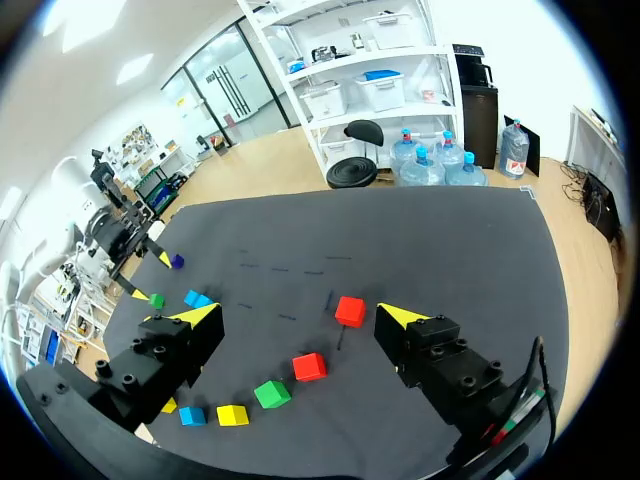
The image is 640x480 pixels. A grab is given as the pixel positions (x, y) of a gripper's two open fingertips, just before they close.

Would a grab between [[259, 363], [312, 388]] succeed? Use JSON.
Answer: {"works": false, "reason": "slips"}

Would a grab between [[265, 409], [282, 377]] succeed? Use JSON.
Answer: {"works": true}

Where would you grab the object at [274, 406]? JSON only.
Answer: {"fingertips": [[267, 379], [287, 409]]}

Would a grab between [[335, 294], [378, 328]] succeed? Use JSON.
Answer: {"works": true}

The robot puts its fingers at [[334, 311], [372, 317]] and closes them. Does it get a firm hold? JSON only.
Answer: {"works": true}

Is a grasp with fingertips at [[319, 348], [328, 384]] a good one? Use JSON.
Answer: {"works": true}

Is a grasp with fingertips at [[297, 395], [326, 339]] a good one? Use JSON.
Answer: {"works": true}

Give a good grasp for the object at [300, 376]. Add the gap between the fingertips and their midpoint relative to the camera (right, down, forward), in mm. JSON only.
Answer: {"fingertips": [[294, 374], [332, 363]], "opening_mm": 54, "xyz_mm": [8, 173, 229]}

